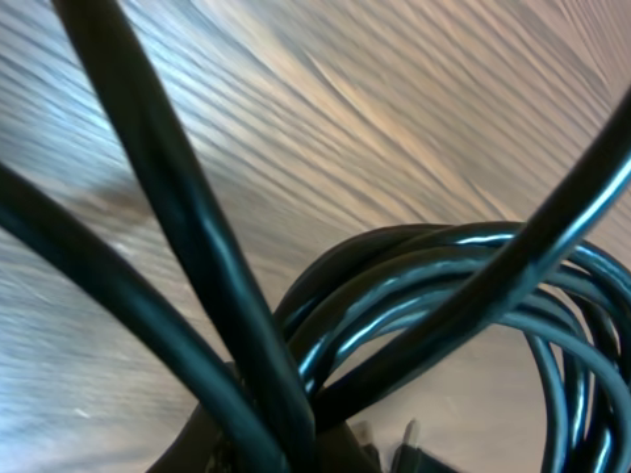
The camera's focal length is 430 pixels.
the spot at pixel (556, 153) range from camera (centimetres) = 32
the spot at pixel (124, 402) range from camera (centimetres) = 16
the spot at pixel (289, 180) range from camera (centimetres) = 18
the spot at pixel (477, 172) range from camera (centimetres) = 26
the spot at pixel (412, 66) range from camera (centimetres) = 21
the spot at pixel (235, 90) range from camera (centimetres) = 16
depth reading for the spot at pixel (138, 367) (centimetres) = 16
